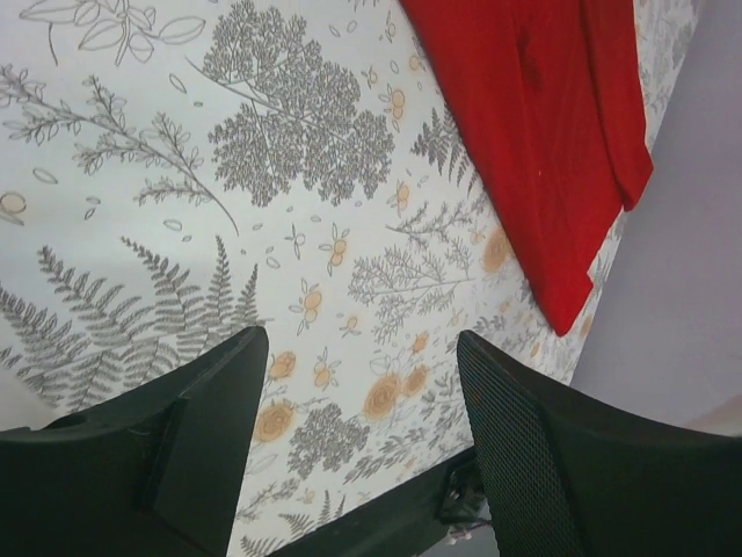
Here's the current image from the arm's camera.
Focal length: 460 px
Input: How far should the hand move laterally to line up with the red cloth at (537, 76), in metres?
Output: right by 0.140
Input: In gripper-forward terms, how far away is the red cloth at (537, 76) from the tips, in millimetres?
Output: 278
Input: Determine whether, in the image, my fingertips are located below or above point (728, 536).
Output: above
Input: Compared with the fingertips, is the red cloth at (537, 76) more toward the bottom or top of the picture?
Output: top
